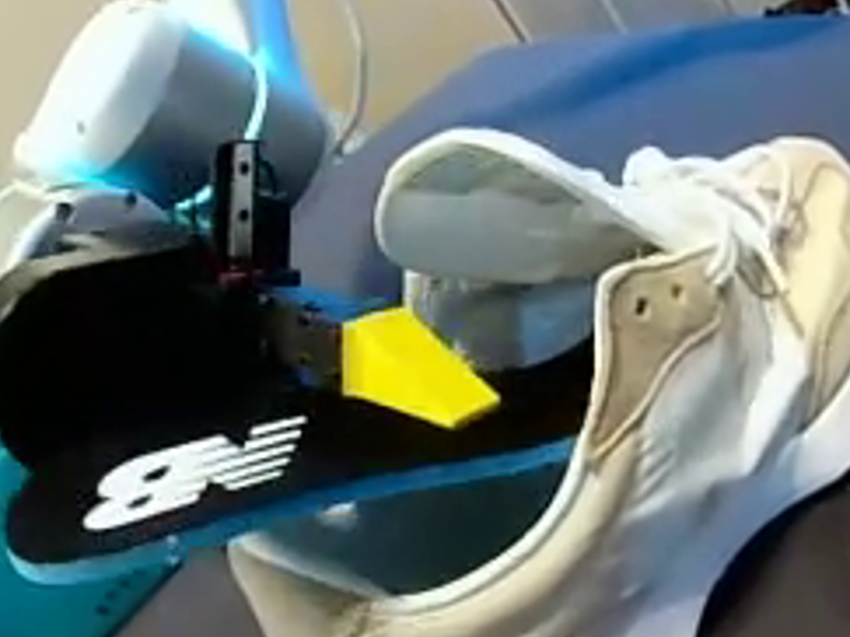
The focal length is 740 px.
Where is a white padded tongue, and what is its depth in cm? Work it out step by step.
Location: (473, 204)
Opposite edges: (379, 206), (645, 206)
Span in the image = 645 − 379 = 266 px
True span ≈ 7.2 cm
Depth = focal length × true span ÷ span in the image = 740 × 7.2 ÷ 266 = 20.0 cm
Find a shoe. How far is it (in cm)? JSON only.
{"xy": [505, 624], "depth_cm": 17.2}
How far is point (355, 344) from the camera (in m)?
0.19
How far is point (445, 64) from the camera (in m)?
2.09
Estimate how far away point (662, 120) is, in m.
0.51
